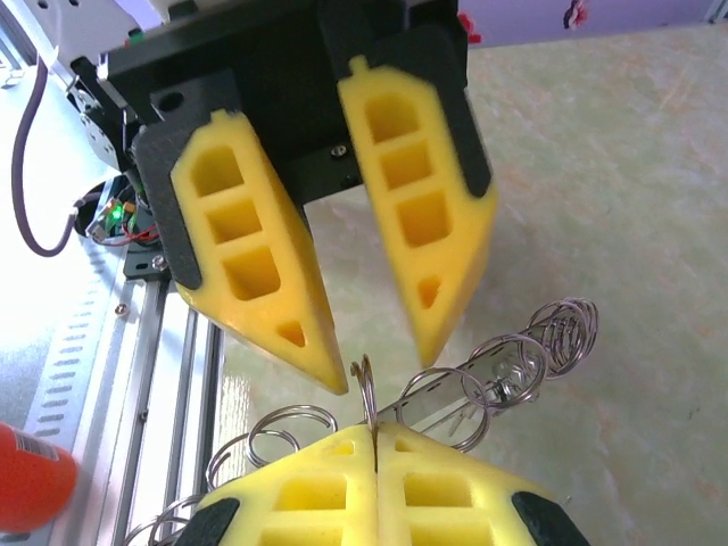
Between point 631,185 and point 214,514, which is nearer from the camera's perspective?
point 214,514

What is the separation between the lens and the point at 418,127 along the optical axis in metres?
0.10

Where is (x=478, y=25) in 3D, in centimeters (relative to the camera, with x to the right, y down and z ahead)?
(16.7, -37.3, 65.9)

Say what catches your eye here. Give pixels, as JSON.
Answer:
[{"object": "keyring", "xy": [365, 393]}]

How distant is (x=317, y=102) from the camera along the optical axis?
0.13 m

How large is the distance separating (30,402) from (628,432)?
1.432ft

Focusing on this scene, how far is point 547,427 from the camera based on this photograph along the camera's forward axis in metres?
0.31

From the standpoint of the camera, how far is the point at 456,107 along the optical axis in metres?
0.10

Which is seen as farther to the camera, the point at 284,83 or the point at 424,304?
the point at 284,83

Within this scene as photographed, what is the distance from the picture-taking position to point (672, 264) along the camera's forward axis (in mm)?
380

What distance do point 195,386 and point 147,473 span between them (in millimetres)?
65

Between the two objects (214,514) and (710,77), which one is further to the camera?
(710,77)

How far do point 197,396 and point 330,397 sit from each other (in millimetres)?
101

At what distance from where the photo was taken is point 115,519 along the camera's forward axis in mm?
284

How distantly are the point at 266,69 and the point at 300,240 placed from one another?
45 millimetres

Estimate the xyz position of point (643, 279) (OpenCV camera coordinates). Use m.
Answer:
(0.234, 0.005, 0.372)

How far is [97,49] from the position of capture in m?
0.31

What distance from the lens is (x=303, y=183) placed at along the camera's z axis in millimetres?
149
